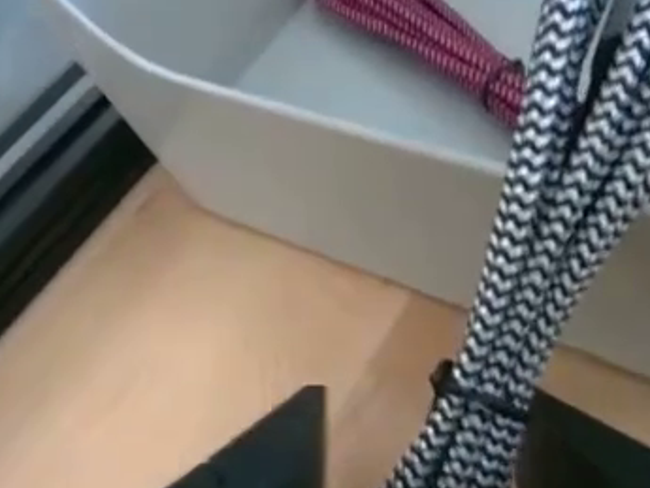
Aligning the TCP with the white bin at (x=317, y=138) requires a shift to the left.
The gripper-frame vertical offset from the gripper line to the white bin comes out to 5 cm up.
